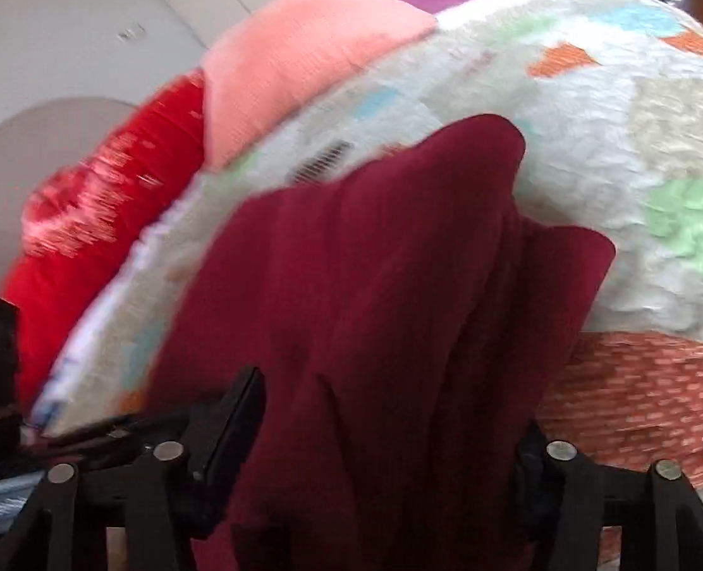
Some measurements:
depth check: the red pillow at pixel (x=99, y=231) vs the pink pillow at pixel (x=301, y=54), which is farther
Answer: The red pillow.
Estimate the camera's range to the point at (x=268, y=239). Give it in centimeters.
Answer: 22.6 cm.
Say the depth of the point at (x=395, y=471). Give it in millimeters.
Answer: 109 mm.
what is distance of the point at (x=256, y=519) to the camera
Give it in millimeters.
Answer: 109 mm.
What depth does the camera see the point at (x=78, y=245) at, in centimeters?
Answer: 55.5 cm.
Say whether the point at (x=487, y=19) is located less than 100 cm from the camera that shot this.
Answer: Yep.
